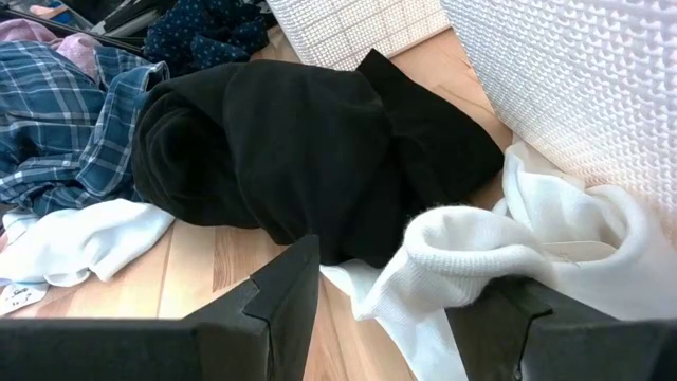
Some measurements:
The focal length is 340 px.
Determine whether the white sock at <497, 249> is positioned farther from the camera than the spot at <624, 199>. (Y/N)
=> N
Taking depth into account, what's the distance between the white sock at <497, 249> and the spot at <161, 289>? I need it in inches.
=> 9.9 inches
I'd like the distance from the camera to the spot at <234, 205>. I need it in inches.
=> 9.8 inches
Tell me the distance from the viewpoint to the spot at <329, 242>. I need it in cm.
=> 18.2 centimetres
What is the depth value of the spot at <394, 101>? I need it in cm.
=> 31.2 centimetres
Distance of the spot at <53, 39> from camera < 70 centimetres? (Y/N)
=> Y
